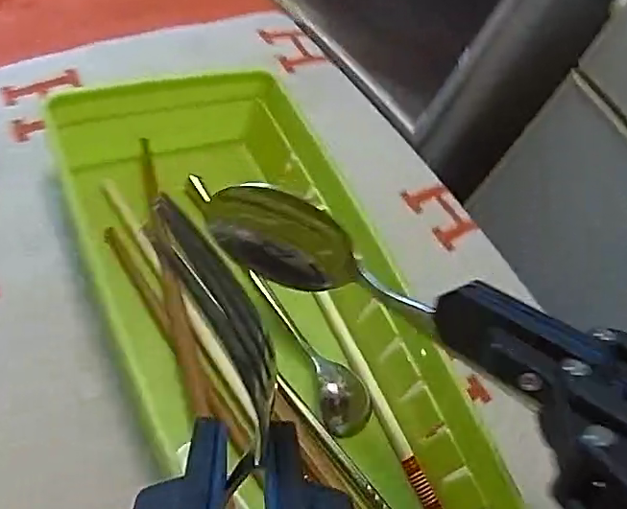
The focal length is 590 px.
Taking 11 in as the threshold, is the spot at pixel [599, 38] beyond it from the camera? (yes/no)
yes
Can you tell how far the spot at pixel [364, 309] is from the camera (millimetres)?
270 mm
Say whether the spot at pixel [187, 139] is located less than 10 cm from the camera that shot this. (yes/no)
no
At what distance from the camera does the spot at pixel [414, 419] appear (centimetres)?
25.3 cm
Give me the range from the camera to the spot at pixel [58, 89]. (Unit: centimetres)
30.4 cm
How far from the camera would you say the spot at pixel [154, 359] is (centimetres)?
23.9 cm
